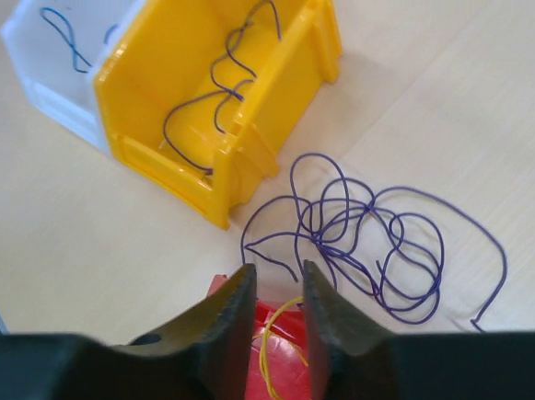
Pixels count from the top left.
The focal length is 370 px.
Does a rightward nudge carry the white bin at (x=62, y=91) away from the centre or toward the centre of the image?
toward the centre

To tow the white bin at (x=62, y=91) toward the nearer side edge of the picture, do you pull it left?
yes

